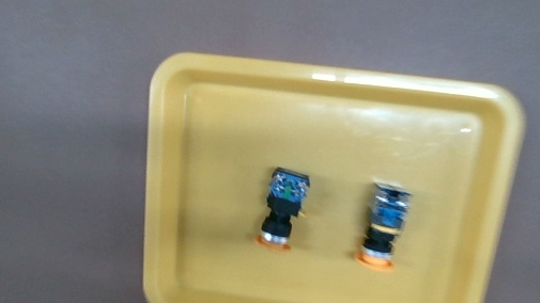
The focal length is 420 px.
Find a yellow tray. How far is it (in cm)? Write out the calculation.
Position in the image: (230, 120)
Edge pixels: (146, 185), (500, 225)
Size in the image = √((500 − 146)² + (225 − 185)²) = 356 px
Actual size ≈ 33.4 cm
Depth = focal length × actual size ÷ size in the image = 420 × 33.4 ÷ 356 = 39.4 cm
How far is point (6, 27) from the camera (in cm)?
40.4
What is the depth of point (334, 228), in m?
0.418
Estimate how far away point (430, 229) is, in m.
0.409
